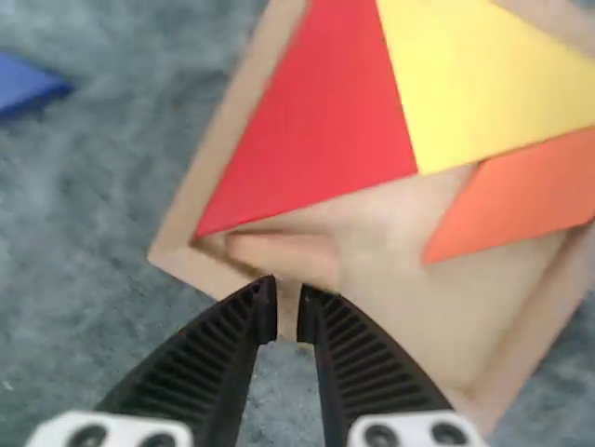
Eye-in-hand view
Query: Given the red triangle near (315, 130) and pixel (215, 416), return the one farther from the camera.
Result: red triangle near (315, 130)
Query: I'm trying to figure out if pixel (254, 221) or pixel (184, 375) is closer to the camera. Which?
Result: pixel (184, 375)
Query: distance camera pixel (476, 387)
(in cm) Roughly is fine. Digits only.
Result: 14
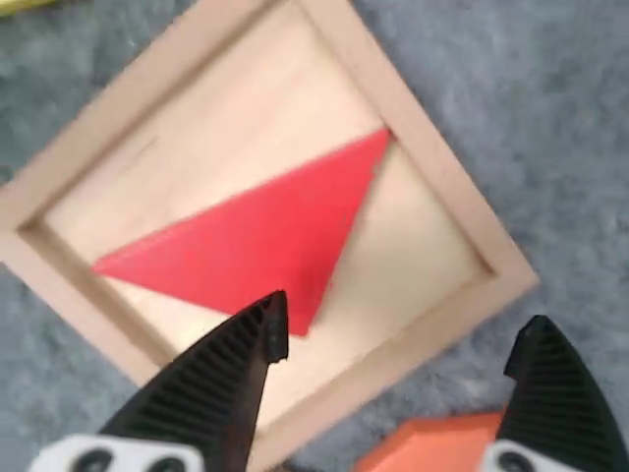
Query: Given pixel (400, 404) and pixel (269, 73), return the one farther from the camera.
Result: pixel (400, 404)
Query: I'm trying to figure out if pixel (412, 458) or pixel (522, 54) is closer to the camera. Which?
Result: pixel (522, 54)
Query: distance camera the wooden tray near (201, 147)
(in cm) Roughly is fine. Digits only.
Result: 13
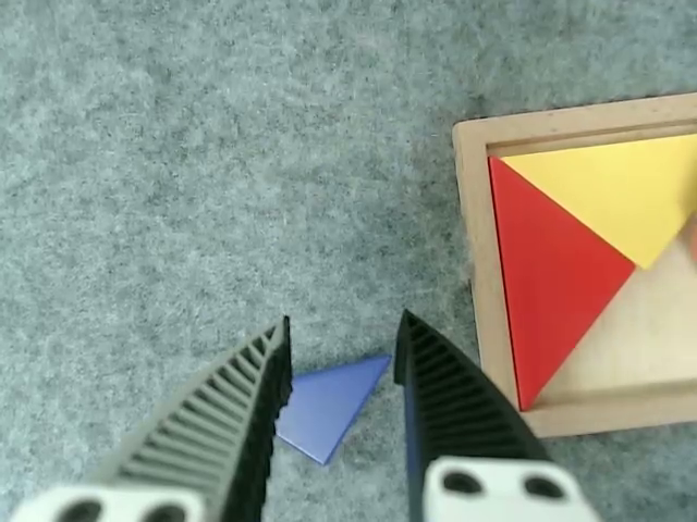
Query: distance camera the blue triangle near (328, 405)
(in cm) Roughly is fine. Digits only.
Result: 17
